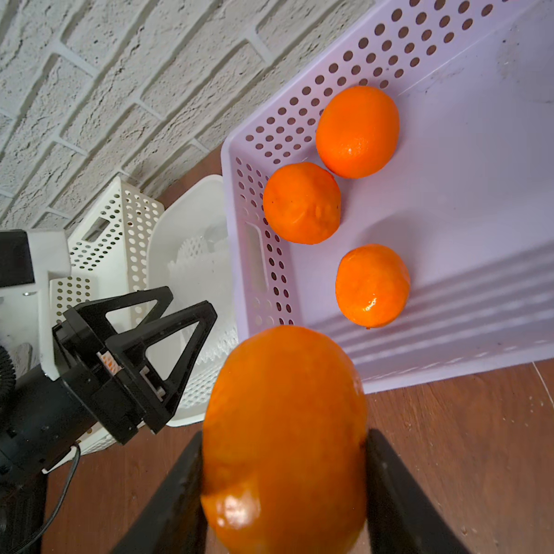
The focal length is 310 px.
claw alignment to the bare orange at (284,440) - Left by 0.2 centimetres, up by 1.9 centimetres.
